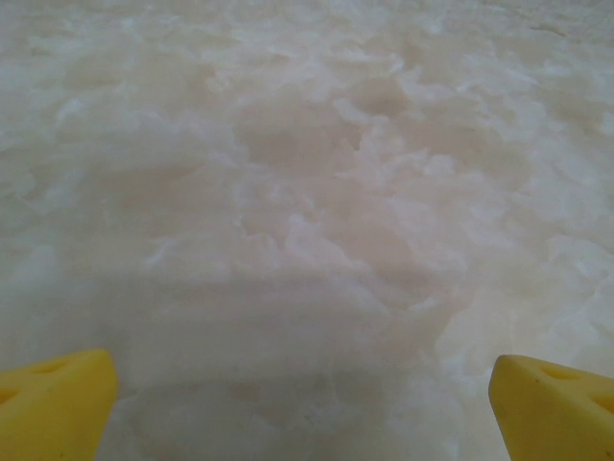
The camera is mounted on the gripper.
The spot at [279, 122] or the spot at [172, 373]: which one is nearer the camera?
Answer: The spot at [172, 373].
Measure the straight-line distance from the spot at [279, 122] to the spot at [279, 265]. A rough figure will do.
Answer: 90 millimetres.
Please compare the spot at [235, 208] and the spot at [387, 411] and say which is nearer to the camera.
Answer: The spot at [387, 411].
